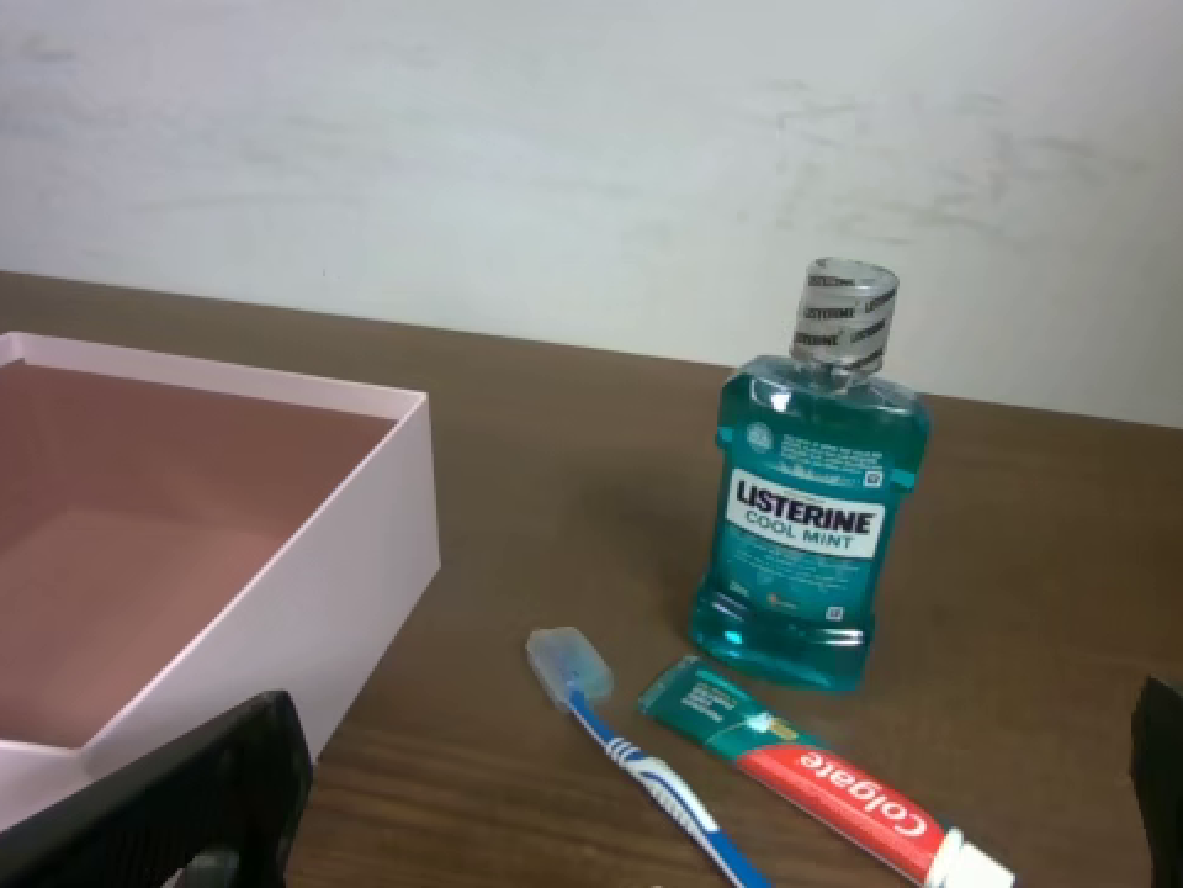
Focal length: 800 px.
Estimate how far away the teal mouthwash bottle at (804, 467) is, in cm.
29.1
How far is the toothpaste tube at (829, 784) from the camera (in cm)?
27.5
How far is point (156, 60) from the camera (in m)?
0.569
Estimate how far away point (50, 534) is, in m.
0.375
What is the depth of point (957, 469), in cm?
52.2
